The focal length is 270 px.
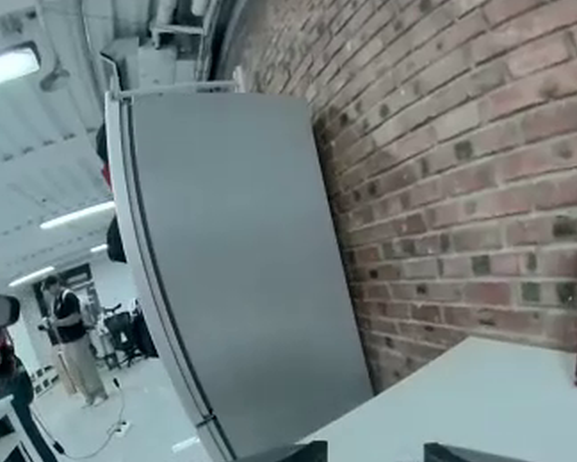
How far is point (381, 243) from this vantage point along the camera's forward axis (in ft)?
2.375

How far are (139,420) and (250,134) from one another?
2721 mm

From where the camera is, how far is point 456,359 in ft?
1.305

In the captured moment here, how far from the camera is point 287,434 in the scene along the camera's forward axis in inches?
24.95

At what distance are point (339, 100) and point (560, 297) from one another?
0.778m

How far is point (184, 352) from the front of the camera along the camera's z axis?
607mm

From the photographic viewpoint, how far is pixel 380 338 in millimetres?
789

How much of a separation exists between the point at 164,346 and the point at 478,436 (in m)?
0.642

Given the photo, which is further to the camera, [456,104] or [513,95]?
[456,104]

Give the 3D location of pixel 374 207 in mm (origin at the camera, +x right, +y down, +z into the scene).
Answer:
(233, -71, 732)

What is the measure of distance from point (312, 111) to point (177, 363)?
872 mm

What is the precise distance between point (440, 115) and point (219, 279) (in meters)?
0.619

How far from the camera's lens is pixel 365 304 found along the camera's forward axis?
835mm

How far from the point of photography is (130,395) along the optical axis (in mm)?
2886

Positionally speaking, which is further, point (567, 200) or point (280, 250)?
point (280, 250)

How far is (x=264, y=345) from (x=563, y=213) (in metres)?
0.716

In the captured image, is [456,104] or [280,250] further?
[280,250]

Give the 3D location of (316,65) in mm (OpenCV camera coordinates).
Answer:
(65, -565, 908)

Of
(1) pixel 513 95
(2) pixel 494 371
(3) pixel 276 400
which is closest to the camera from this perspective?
(2) pixel 494 371

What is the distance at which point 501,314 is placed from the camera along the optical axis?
1.306ft

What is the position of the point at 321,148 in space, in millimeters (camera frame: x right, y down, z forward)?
(104, -282, 948)

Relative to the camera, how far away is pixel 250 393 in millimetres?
633

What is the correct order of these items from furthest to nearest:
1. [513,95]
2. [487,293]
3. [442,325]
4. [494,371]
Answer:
[442,325], [487,293], [513,95], [494,371]
